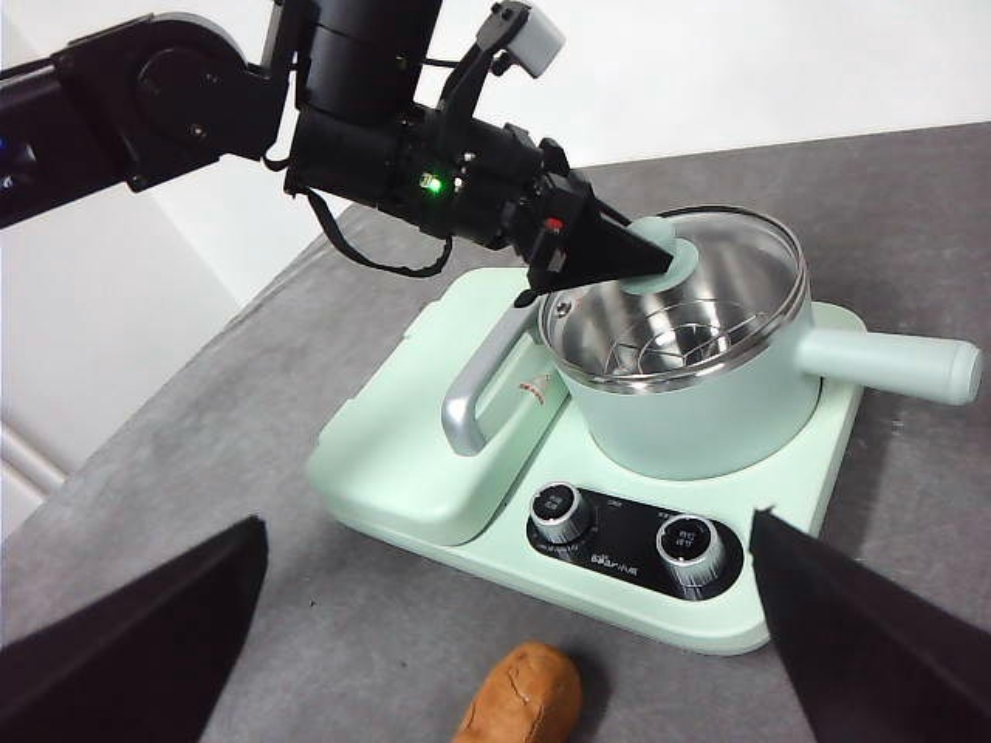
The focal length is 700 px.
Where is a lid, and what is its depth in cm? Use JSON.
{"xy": [621, 336], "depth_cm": 46.3}
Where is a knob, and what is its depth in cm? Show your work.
Position in the image: (689, 545)
Edges: (674, 515), (708, 582)
Apparent span = sqrt((708 - 674)^2 + (582 - 515)^2) = 75 px
Real span ≈ 3.9 cm
Distance = focal length * real span / apparent span = 700 * 3.9 / 75 = 36.4 cm
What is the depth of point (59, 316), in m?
1.406
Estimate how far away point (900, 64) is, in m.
0.665
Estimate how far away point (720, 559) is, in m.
0.372
